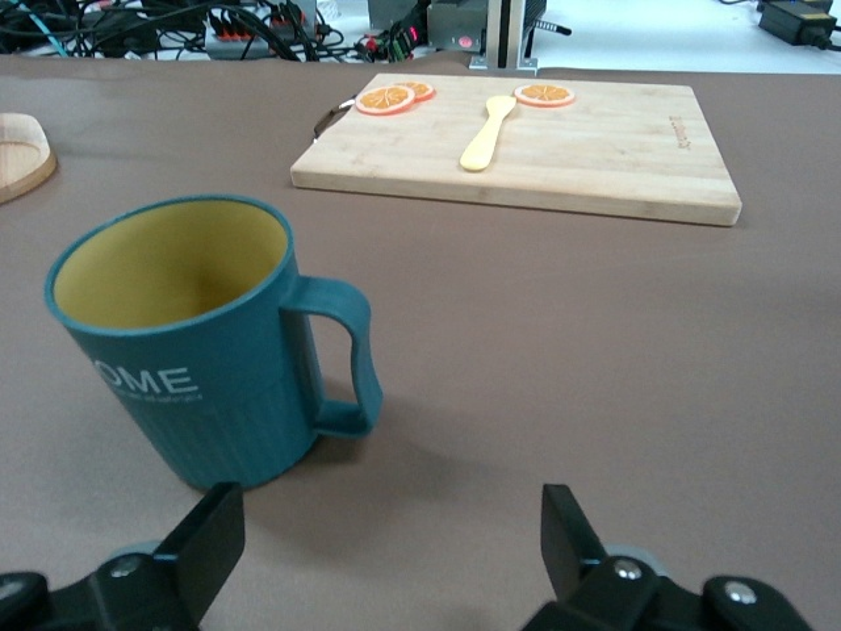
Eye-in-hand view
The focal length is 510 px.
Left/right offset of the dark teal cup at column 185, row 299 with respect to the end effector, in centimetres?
Maybe 9.7 cm left.
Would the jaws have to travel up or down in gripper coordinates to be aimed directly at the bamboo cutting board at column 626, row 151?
You'd move up.
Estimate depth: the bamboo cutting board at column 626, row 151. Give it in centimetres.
It's 40.2 cm away.
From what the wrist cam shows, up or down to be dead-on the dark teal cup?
Should be up.
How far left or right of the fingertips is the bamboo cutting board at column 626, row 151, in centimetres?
Roughly 17.0 cm right.
